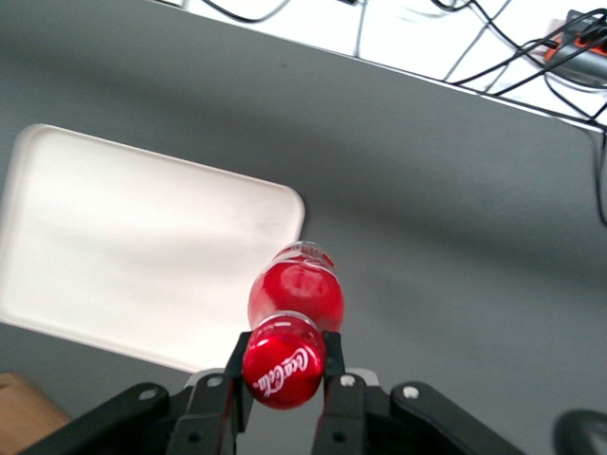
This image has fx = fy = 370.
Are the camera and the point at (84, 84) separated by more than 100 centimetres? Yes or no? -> No.
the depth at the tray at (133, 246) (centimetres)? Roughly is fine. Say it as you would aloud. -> Forty-eight centimetres.
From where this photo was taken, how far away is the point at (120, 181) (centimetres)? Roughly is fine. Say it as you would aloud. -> Forty-eight centimetres.
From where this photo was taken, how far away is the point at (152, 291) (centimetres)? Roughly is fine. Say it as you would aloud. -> Forty-eight centimetres.
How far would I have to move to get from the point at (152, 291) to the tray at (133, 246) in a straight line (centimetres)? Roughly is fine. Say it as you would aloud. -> Six centimetres.
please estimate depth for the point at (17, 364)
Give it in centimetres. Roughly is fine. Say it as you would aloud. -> Forty-nine centimetres.
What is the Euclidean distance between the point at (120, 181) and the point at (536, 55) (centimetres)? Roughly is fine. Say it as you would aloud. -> Fifty-seven centimetres.
